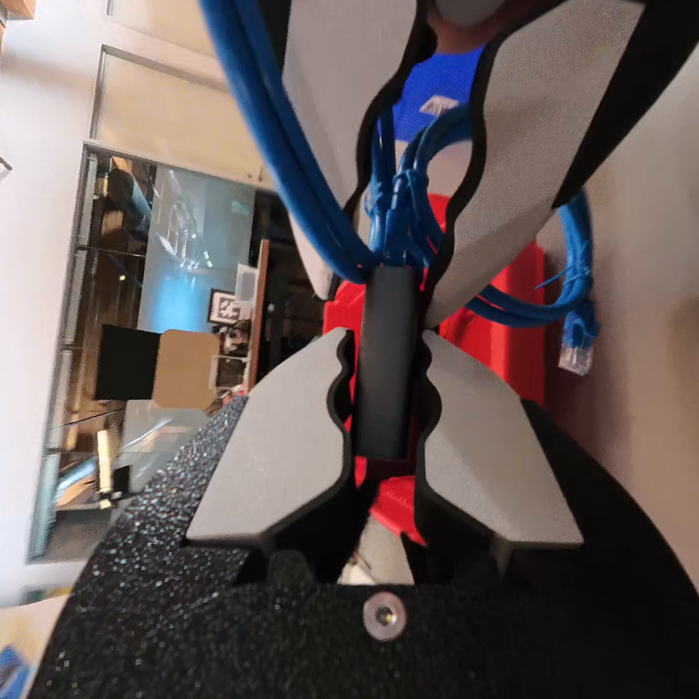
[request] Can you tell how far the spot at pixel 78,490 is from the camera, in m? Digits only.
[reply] 4.011
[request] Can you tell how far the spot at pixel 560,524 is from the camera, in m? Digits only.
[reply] 0.061
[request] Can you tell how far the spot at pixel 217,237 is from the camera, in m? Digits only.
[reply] 3.983
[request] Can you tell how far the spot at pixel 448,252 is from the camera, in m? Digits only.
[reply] 0.108
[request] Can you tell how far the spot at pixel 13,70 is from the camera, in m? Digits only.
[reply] 3.534
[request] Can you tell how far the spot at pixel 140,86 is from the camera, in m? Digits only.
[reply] 3.856
